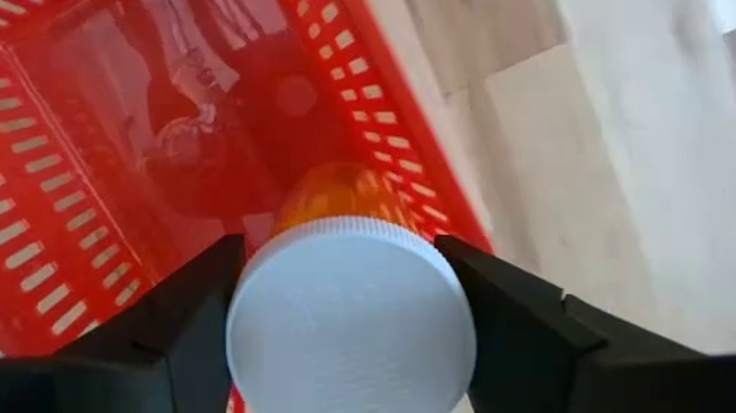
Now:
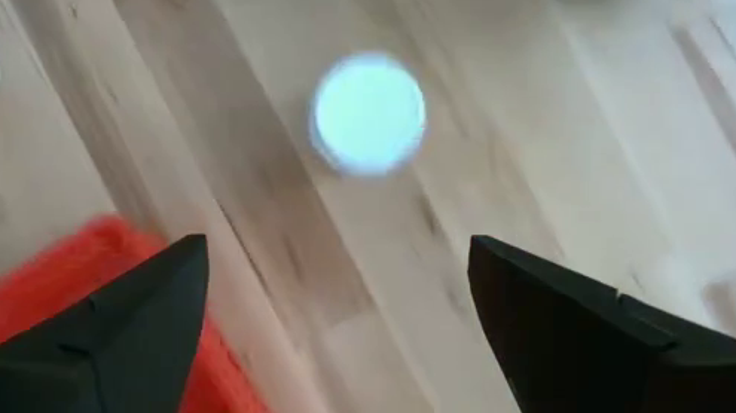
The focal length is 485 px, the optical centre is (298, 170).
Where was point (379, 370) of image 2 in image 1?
[561, 135]
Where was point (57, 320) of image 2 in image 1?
on the gripper
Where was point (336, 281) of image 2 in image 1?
[517, 0]
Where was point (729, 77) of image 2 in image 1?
out of view
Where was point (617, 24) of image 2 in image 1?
out of view
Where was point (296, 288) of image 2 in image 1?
[457, 9]
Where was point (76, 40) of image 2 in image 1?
out of view
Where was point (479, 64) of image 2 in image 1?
out of view
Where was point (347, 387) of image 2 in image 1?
[512, 156]
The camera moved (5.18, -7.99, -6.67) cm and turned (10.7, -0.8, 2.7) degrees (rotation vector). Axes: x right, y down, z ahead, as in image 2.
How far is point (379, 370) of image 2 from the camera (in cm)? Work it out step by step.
Same point in image 1: (561, 135)
Lens distortion: small
Corrected for the turn = (561, 135) rotated by (-10.7, 0.8, -2.7) degrees = (570, 213)
Disparity in x = 570 - 379 = 191 px
Pixels from centre = 570 - 298 = 272 px
Depth = (focal length * move right - pixels from centre * move ahead) / disparity = (485 * 5.18 - 272 * (-6.67)) / 191 = (2512.3 - (-1814.24)) / 191 = 4326.54 / 191 = 22.7 cm
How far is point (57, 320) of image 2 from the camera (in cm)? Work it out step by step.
Same point in image 1: it moves with the camera, so can't triangulate
Estimated depth: about 6.7 cm
